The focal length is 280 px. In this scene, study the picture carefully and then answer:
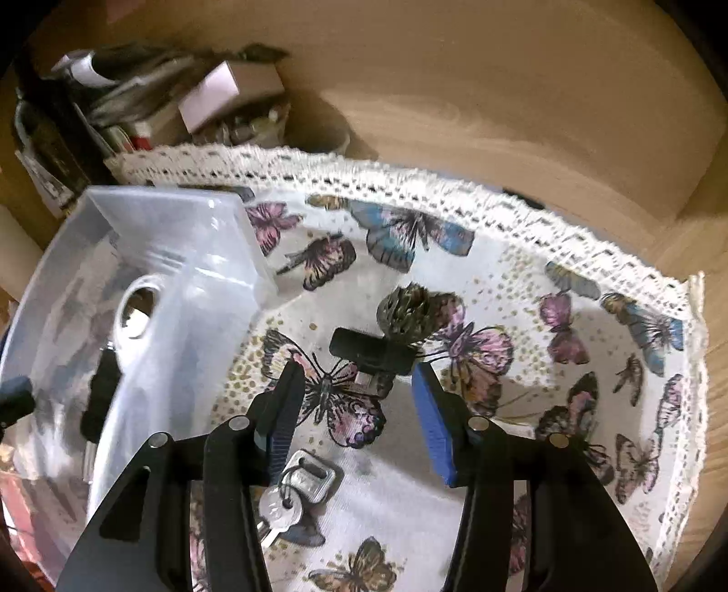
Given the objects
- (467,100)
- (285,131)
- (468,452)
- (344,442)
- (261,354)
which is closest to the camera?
(468,452)

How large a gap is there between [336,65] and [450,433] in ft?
0.885

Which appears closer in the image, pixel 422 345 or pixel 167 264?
pixel 422 345

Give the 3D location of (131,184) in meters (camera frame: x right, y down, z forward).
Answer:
(-0.245, -0.128, 0.212)

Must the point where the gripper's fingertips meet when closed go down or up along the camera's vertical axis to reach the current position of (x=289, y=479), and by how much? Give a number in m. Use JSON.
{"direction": "down", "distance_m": 0.050}

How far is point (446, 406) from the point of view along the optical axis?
8.6cm

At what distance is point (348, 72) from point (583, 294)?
0.261 meters

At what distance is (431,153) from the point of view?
230 millimetres

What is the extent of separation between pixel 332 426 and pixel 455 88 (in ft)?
0.837

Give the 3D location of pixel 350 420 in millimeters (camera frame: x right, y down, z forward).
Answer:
(-3, 58, 130)

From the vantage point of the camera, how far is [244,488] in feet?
0.170

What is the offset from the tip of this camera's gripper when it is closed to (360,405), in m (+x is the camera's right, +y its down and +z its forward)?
(0.001, 0.015, 0.004)

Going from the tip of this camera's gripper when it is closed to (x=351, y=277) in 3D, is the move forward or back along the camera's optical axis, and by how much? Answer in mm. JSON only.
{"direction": "forward", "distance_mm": 39}

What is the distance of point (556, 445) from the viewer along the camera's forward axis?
2.34 inches

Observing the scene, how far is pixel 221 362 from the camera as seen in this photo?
0.143 meters

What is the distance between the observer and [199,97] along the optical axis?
0.159 meters

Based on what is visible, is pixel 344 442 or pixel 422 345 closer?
pixel 344 442

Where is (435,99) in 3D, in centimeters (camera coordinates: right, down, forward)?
(6.6, -17.0, 18.4)

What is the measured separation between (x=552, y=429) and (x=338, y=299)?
148 millimetres

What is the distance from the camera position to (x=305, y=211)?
0.615 ft

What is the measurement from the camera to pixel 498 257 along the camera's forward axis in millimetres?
170

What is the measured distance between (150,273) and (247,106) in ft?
0.533

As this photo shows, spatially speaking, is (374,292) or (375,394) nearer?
(375,394)

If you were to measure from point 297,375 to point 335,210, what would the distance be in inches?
4.84

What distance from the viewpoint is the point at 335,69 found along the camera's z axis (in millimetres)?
184

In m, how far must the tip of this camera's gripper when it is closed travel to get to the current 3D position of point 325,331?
0.036

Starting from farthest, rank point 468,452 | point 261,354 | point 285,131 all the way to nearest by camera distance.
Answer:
point 285,131
point 261,354
point 468,452
